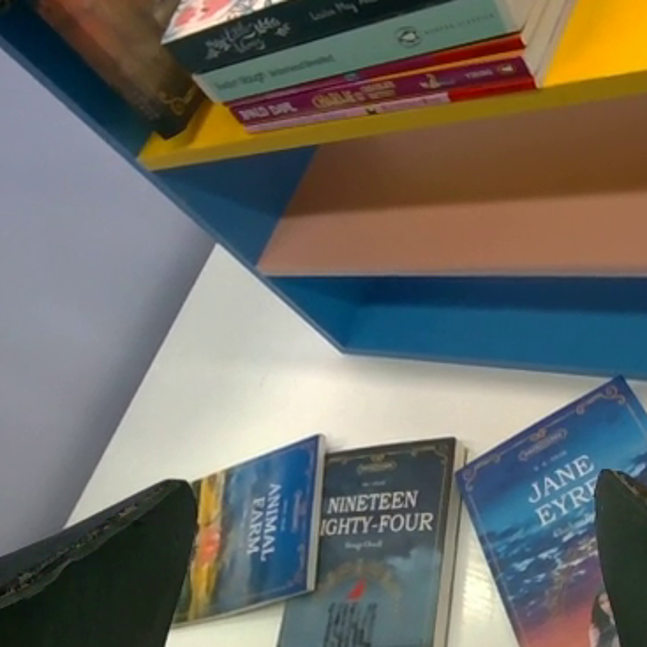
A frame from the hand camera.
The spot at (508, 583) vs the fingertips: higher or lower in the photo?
lower
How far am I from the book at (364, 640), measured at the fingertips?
~15.4 inches
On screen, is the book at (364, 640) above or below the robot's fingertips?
below
